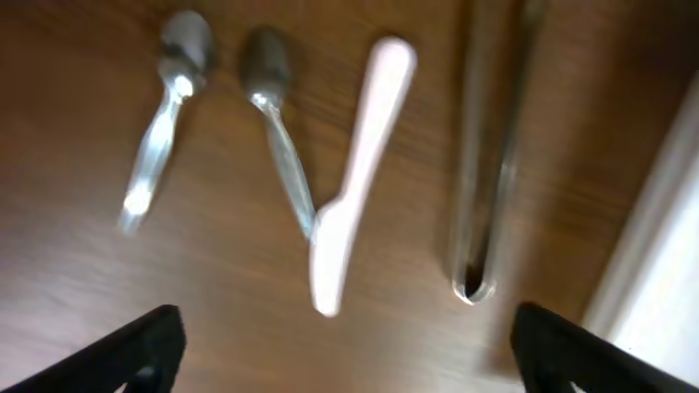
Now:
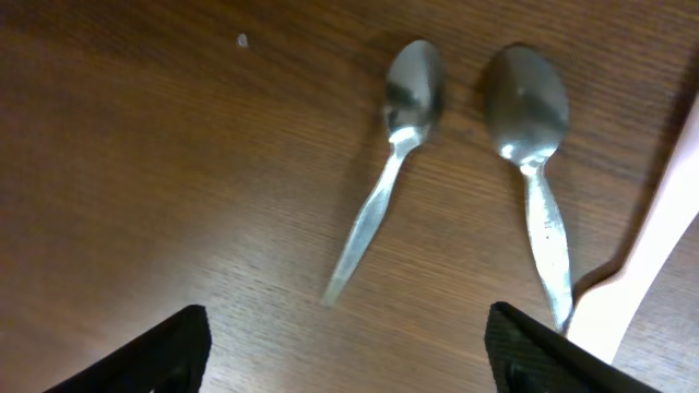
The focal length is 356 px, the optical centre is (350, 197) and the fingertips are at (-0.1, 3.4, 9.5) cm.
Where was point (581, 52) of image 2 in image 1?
[304, 37]
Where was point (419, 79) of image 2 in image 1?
[191, 39]
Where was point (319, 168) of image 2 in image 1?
[116, 109]
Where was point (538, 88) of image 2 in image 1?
[271, 55]
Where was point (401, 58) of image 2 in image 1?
[174, 20]
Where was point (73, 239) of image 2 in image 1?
out of view
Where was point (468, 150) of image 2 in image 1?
[234, 102]
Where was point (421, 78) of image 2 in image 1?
[192, 39]
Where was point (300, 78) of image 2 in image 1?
[94, 28]
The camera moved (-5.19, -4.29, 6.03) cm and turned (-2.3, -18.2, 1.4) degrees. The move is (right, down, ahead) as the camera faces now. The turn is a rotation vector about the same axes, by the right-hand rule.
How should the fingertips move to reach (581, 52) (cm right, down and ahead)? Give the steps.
Match in image 1: (304, 37)
Lens distortion: small
With the camera's turn undone = (304, 37) rotated by (2.3, 18.2, -1.4) degrees = (414, 18)
Parallax in x = 414 - 581 = -167 px
Pixels from centre = 414 - 350 = 64 px
Depth = (focal length * move right - pixels from centre * move ahead) / parallax = (356 * (-5.19) - 64 * 6.03) / (-167) = (-1847.64 - 385.92) / (-167) = -2233.56 / (-167) = 13.4 cm
Right of the camera = (x - centre x) * depth / focal length = (581 - 350) * 13.4 / 356 = 8.7 cm
Down from the camera = (y - centre y) * depth / focal length = (52 - 197) * 13.4 / 356 = -5.5 cm
From the fingertips = (right, down, depth) - fingertips = (8.7, -5.5, 13.4) - (-0.1, 3.4, 9.5) = (8.8, -8.9, 3.9) cm
Would closing now pinch that exact spot? no
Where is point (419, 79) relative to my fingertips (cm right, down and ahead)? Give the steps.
Match in image 1: (191, 39)
Lens distortion: small
With the camera's turn undone = (191, 39) rotated by (2.3, 18.2, -1.4) degrees = (308, 38)
Parallax in x = 308 - 419 = -111 px
Pixels from centre = 308 - 350 = -42 px
Depth = (focal length * move right - pixels from centre * move ahead) / parallax = (356 * (-5.19) - (-42) * 6.03) / (-111) = (-1847.64 - (-253.26)) / (-111) = -1594.38 / (-111) = 14.4 cm
Right of the camera = (x - centre x) * depth / focal length = (419 - 350) * 14.4 / 356 = 2.8 cm
Down from the camera = (y - centre y) * depth / focal length = (79 - 197) * 14.4 / 356 = -4.8 cm
From the fingertips = (right, down, depth) - fingertips = (2.8, -4.8, 14.4) - (-0.1, 3.4, 9.5) = (2.9, -8.2, 4.9) cm
Would closing now pinch that exact spot? no
